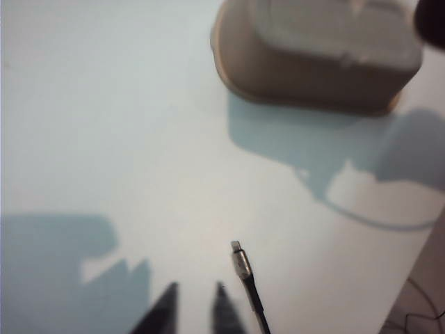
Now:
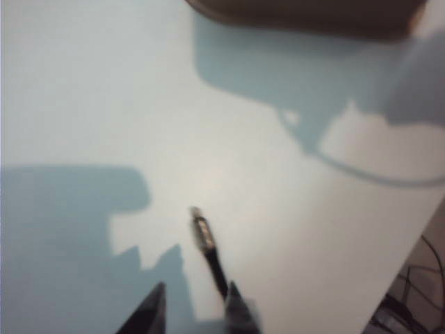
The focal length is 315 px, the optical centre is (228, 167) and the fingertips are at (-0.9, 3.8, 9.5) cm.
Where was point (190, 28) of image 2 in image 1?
[226, 103]
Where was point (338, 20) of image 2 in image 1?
[336, 102]
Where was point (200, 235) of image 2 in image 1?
[240, 264]
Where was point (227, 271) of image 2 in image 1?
[261, 294]
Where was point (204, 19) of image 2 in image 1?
[237, 97]
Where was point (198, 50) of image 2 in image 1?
[231, 120]
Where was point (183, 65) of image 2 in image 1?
[221, 131]
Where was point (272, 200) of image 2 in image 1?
[292, 238]
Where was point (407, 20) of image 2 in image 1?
[388, 102]
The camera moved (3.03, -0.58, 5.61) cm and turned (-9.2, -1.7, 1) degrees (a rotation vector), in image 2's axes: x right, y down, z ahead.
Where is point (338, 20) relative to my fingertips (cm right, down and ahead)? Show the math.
Match in image 1: (336, 102)
Lens distortion: small
Without the rotation = (336, 102) rotated by (9.2, 1.7, -1) degrees = (350, 44)
Disparity in y = 44 − 20 = 24 px
Pixels from centre = 44 − 167 = -123 px
Depth = (focal length × move down − pixels from centre × move ahead) / disparity = (315 × (-0.58) − (-123) × 5.61) / 24 = (-182.7 − (-690.03)) / 24 = 507.33 / 24 = 21.1 cm
Right of the camera = (x − centre x) × depth / focal length = (338 − 228) × 21.1 / 315 = 7.4 cm
Down from the camera = (y − centre y) × depth / focal length = (20 − 167) × 21.1 / 315 = -9.8 cm
From the fingertips = (right, down, depth) − fingertips = (7.4, -9.8, 21.1) − (-0.9, 3.8, 9.5) = (8.3, -13.6, 11.6) cm
Between the fingers? no
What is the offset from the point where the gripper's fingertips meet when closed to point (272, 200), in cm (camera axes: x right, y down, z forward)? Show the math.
Match in image 1: (292, 238)
Lens distortion: small
Without the rotation = (292, 238) rotated by (9.2, 1.7, -1) degrees = (301, 185)
Disparity in x = 301 − 272 = 29 px
Pixels from centre = 301 − 228 = 73 px
Depth = (focal length × move right − pixels from centre × move ahead) / disparity = (315 × 3.03 − 73 × 5.61) / 29 = (954.45 − 409.53) / 29 = 544.92 / 29 = 18.8 cm
Right of the camera = (x − centre x) × depth / focal length = (272 − 228) × 18.8 / 315 = 2.6 cm
Down from the camera = (y − centre y) × depth / focal length = (200 − 167) × 18.8 / 315 = 2.0 cm
From the fingertips = (right, down, depth) − fingertips = (2.6, 2.0, 18.8) − (-0.9, 3.8, 9.5) = (3.5, -1.8, 9.3) cm
Between the fingers? no
